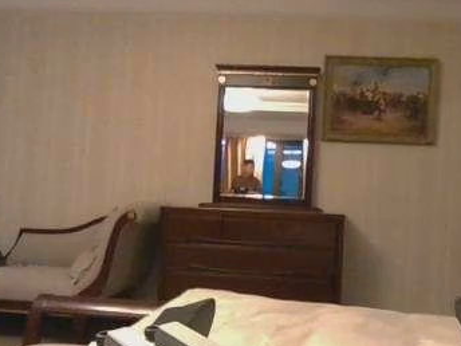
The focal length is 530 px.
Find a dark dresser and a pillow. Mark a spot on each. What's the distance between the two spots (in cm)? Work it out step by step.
Dark dresser: pixel (259, 251), depth ≈ 318.9 cm
Pillow: pixel (86, 258), depth ≈ 316.9 cm
Difference in the image plane ≈ 104.0 cm
Depth difference = 318.9 - 316.9 = 2.0 cm
Total distance = √(difference in the image plane² + depth difference²) = √(104.0² + 2.0²) = 104.0 cm
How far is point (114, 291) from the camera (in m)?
3.12
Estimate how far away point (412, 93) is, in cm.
361.7
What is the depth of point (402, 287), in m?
3.60
